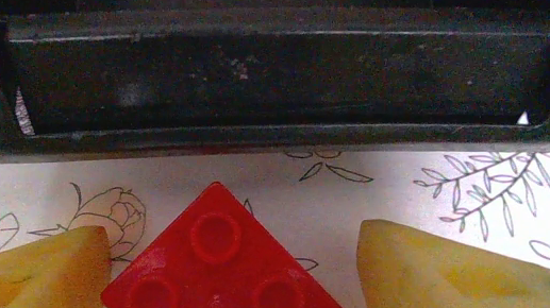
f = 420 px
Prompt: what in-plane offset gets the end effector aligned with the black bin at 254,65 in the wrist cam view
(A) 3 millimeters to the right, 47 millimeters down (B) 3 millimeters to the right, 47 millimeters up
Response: B

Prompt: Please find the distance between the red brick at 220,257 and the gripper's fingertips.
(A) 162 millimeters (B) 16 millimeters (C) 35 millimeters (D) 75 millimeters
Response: B

